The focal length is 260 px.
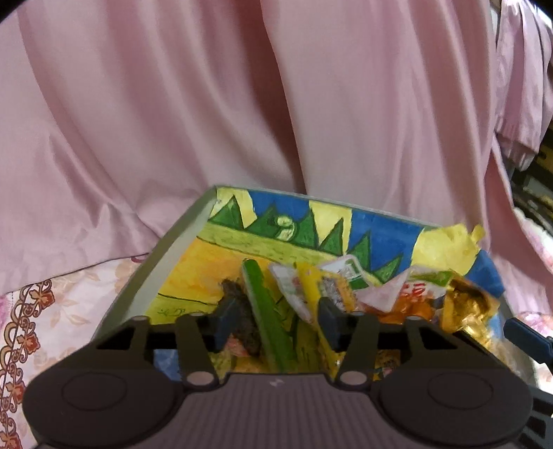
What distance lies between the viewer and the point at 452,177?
10.80 inches

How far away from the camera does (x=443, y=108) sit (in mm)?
242

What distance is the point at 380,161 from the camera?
0.29m

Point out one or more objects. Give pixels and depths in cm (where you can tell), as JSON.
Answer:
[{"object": "dark brown snack", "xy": [237, 294]}, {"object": "pink curtain", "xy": [240, 100], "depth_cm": 27.4}, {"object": "floral cloth", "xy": [75, 297], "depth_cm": 18.2}, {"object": "green stick pack", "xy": [265, 311]}, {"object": "gold wrapper", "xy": [468, 305], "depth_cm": 16.2}]

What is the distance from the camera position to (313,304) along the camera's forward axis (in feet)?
0.58

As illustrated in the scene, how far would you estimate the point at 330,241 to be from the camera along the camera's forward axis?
296 millimetres

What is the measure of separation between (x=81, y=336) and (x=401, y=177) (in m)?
0.38

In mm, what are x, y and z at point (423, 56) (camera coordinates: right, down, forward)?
(170, -199, 220)

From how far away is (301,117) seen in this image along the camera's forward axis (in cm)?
25.0

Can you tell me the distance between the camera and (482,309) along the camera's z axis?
15.7 cm

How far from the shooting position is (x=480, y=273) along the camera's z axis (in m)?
0.23

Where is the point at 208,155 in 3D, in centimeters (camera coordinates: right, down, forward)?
(-8.0, -8.3, 29.5)

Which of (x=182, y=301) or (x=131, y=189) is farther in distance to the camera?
(x=131, y=189)

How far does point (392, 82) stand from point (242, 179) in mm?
218

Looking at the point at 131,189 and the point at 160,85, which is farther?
the point at 131,189

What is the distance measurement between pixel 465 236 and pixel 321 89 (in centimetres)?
25.3

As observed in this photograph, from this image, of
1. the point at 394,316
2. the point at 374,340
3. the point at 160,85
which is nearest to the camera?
the point at 374,340

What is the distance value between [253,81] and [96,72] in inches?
6.95
